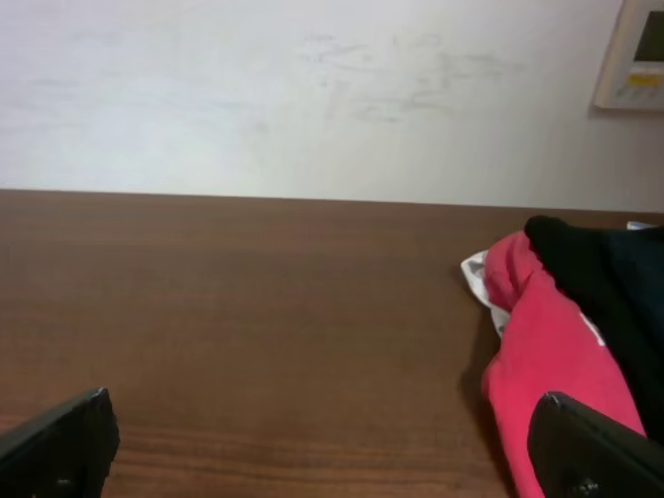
Which lies at the greater depth: the point at 321,205 or the point at 573,447?
Answer: the point at 321,205
How far away does the point at 174,430 sit from the point where this was shot?
Answer: 28.9 cm
From where this photo was taken, how far away is the point at 62,383?
Answer: 31.9 cm
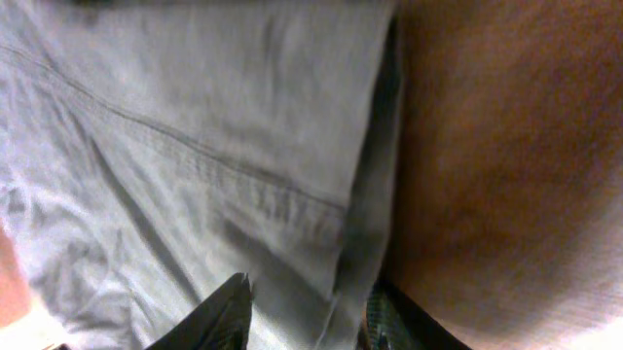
Which lies at the greater depth: the point at 549,116 or the point at 491,332?
Answer: the point at 491,332
How far away does the point at 310,134 sit from the point where this was shot?
Answer: 9.0 cm
From where this photo was taken, how far away is the point at 352,54?
Answer: 7.7 cm
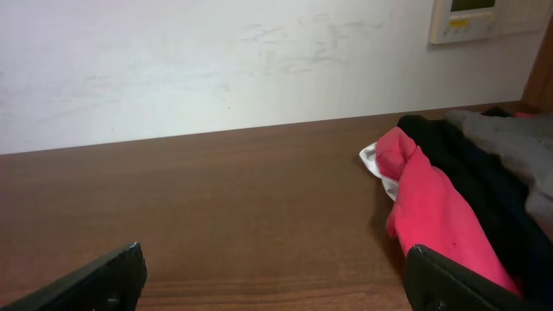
Which lies at the greater depth: the point at 441,143 or the point at 162,275?
Answer: the point at 441,143
How far away does the point at 275,82 sit from the point where this was shot?
Answer: 59.4 cm
From where this photo was taken, how far away is the point at 411,158?
Answer: 38.5 cm
